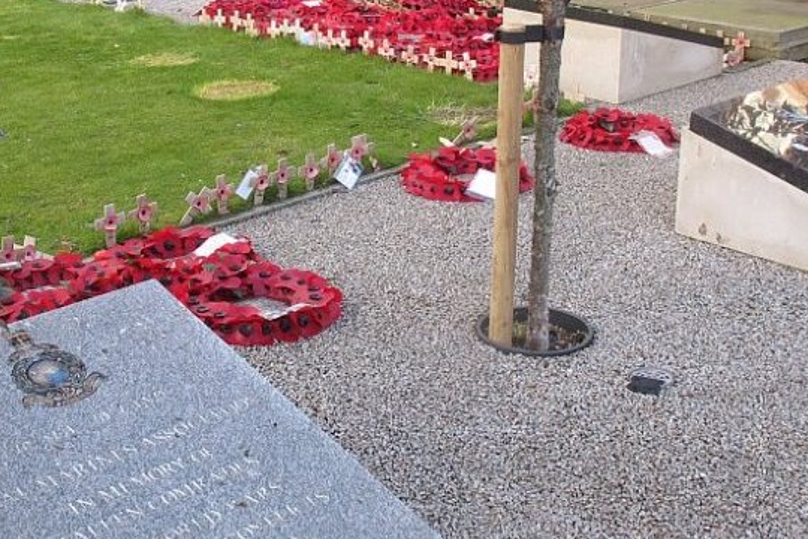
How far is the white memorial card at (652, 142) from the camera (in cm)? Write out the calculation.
Endpoints: (637, 131), (665, 157)
Actual span ~ 24.9 cm
Span in the image = sqrt((665 - 637)**2 + (157 - 131)**2) = 38 px
Focal length ~ 1270 px
Distance from the camera = focal length * actual span / span in the image = 1270 * 24.9 / 38 = 832.2 cm
